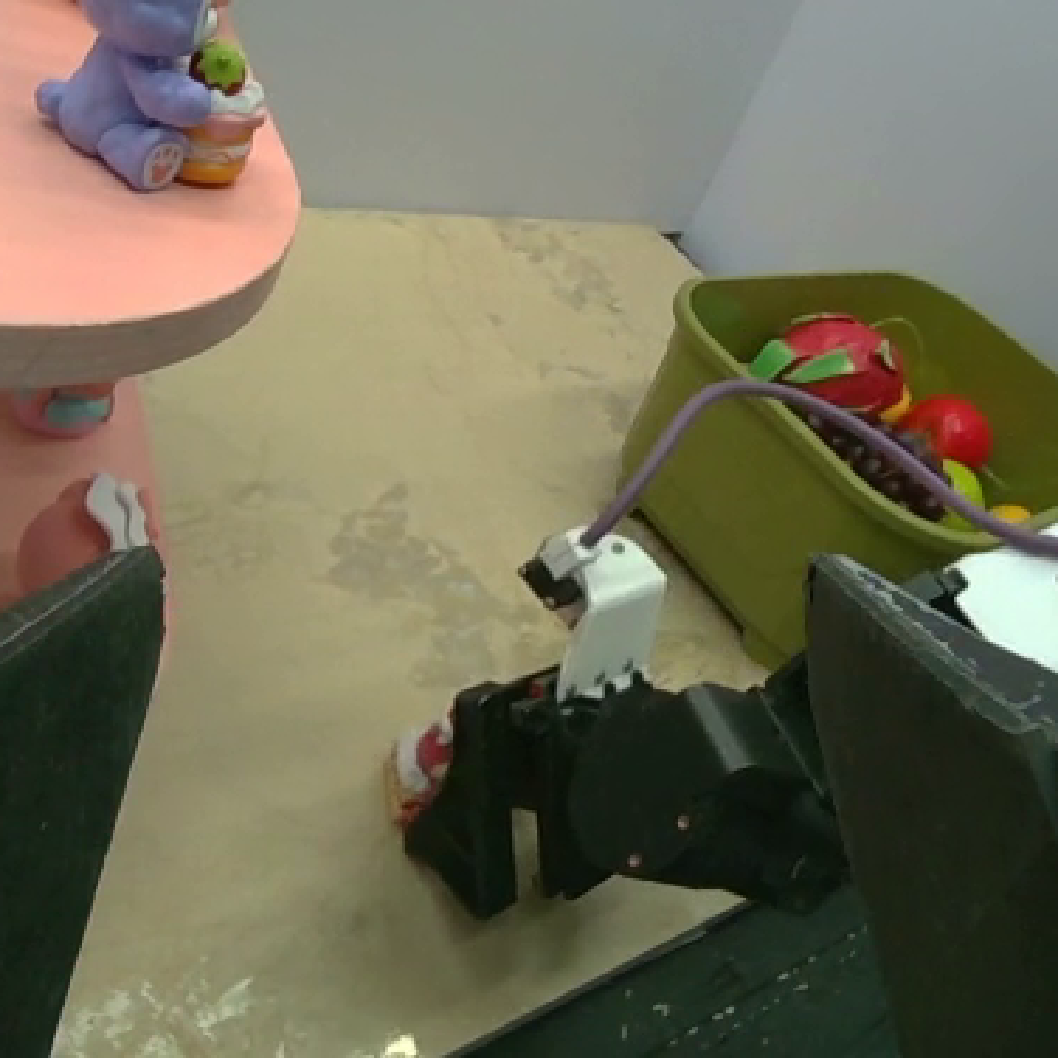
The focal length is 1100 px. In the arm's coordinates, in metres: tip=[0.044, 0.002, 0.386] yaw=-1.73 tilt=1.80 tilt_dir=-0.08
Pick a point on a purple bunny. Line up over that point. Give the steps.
Purple bunny: pixel (130, 102)
Spot straight below the gripper: (408, 718)
Gap right in the image ≈ -0.083 m
Gap up in the image ≈ 0.130 m
Image right, in the arm's axes = (cos(yaw), sin(yaw)) = (cos(-1.73), sin(-1.73)) = (-0.159, -0.987)
Image up, in the arm's axes = (-sin(yaw), cos(yaw)) = (0.987, -0.159)
Move = gap right * image right + gap up * image up = -0.083 * (-0.159, -0.987) + 0.130 * (0.987, -0.159) = (0.142, 0.061) m
Goal = tip + move = (0.044, 0.002) + (0.142, 0.061) = (0.186, 0.063) m
Length of the move = sqrt(0.142^2 + 0.061^2) = 0.155 m
Lined up before the move (within 0.02 m)? 0.155 >= 0.02, so no
